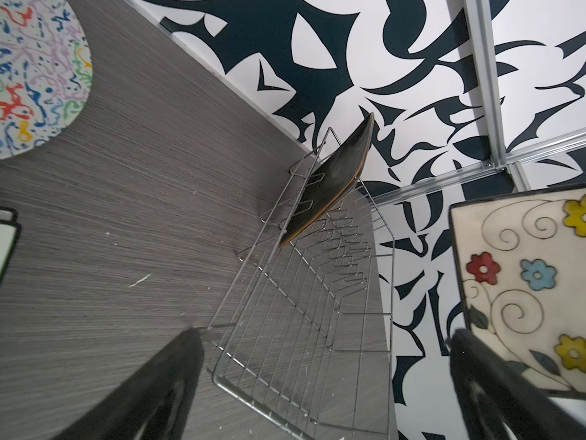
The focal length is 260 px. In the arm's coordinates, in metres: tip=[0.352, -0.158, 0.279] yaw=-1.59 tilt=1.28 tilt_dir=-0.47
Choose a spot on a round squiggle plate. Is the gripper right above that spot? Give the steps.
Round squiggle plate: at (17, 70)
Spot straight below the gripper: (55, 368)
Error right in the image ≈ -0.126 m
Error up in the image ≈ 0.214 m
Image right, in the arm's axes = (cos(yaw), sin(yaw)) = (cos(-1.59), sin(-1.59)) = (-0.019, -1.000)
Image up, in the arm's axes = (-sin(yaw), cos(yaw)) = (1.000, -0.019)
Move = error right × image right + error up × image up = -0.126 × (-0.019, -1.000) + 0.214 × (1.000, -0.019) = (0.216, 0.122) m
Target = tip + move = (0.352, -0.158) + (0.216, 0.122) = (0.568, -0.036) m
Length of the move = √(0.216² + 0.122²) = 0.248 m
Lined up (within 0.02 m)? 0.248 ≥ 0.02, so no
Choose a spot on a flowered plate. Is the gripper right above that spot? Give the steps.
Flowered plate: at (569, 264)
Spot straight below the gripper: (55, 368)
Error right in the image ≈ 0.318 m
Error up in the image ≈ 0.093 m
Image right, in the arm's axes = (cos(yaw), sin(yaw)) = (cos(-1.59), sin(-1.59)) = (-0.019, -1.000)
Image up, in the arm's axes = (-sin(yaw), cos(yaw)) = (1.000, -0.019)
Move = error right × image right + error up × image up = 0.318 × (-0.019, -1.000) + 0.093 × (1.000, -0.019) = (0.087, -0.320) m
Target = tip + move = (0.352, -0.158) + (0.087, -0.320) = (0.439, -0.478) m
Length of the move = √(0.087² + (-0.320)²) = 0.332 m
Lined up (within 0.02 m)? 0.332 ≥ 0.02, so no
